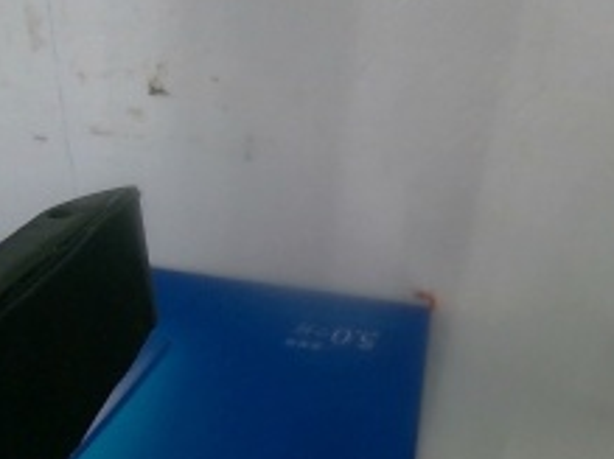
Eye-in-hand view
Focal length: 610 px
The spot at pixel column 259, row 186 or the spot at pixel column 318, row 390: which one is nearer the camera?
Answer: spot at pixel column 318, row 390
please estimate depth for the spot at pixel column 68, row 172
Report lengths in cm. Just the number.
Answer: 26.5
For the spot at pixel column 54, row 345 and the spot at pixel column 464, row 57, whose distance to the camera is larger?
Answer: spot at pixel column 464, row 57
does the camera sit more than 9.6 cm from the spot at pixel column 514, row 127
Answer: Yes
